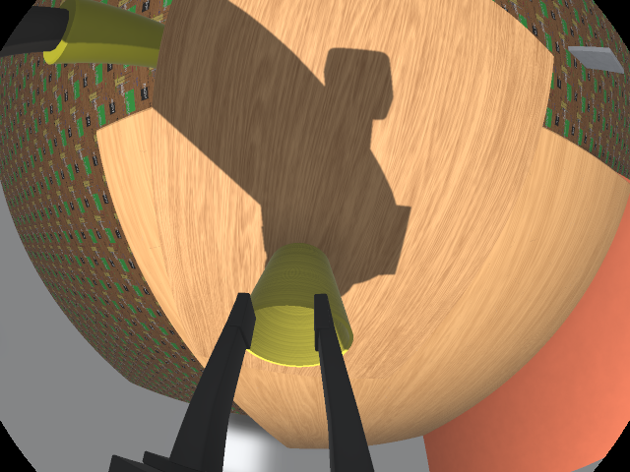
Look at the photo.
Between the spot at pixel column 347, row 211 and the cup at column 294, row 324, the distance is 11.7 cm.
Measured from the camera, the farther of the spot at pixel column 298, row 242 and the spot at pixel column 156, row 283 is the spot at pixel column 156, row 283.
Measured from the camera, the spot at pixel column 565, row 290 is 28.4 cm away.
The direct distance between the spot at pixel column 156, row 283 and the spot at pixel column 523, row 244 works out to 50.2 cm.
